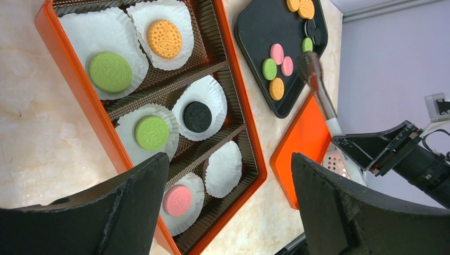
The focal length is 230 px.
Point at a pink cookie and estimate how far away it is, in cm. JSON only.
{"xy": [277, 52], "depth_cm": 49.7}
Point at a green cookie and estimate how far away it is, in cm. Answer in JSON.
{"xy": [110, 69], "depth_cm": 25.0}
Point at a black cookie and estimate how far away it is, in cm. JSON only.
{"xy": [197, 117], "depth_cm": 34.1}
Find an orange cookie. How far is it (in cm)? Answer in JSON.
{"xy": [164, 40], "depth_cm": 29.3}
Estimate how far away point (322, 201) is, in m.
0.10
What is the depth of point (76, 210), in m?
0.06
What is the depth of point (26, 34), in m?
0.21
